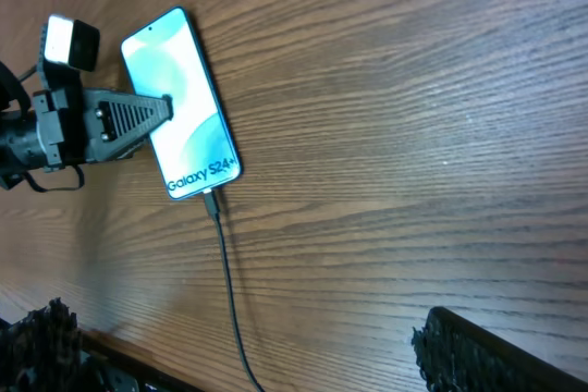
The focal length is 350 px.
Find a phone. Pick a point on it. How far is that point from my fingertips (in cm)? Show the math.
Where the fingertips would meet: at (253, 324), depth ≈ 9.5 cm
Phone: at (161, 52), depth ≈ 31.2 cm
Ahead = object depth − fingertip depth = 31.2 − 9.5 = 21.7 cm
Right of the fingertips ≈ -8.2 cm
Down from the fingertips ≈ -16.0 cm
Straight-line distance = √(ahead² + right² + down²) = √(21.7² + (-8.2)² + (-16.0)²) = 28.2 cm
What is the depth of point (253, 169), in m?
0.295
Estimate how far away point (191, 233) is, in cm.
35.6
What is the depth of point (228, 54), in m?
0.294
